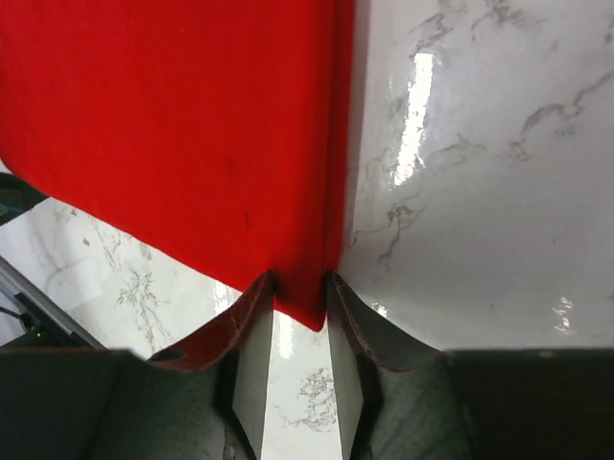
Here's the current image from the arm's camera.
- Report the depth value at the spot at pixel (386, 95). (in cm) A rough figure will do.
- Approximately 11 cm.
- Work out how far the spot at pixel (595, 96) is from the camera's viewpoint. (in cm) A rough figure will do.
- Approximately 8 cm.
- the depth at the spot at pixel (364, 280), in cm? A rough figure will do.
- Approximately 14 cm.
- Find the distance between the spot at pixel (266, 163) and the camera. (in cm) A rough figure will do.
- Approximately 14 cm.
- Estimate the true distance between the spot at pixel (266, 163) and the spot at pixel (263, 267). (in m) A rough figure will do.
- Approximately 0.05 m.
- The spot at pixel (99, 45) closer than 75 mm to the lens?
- No.
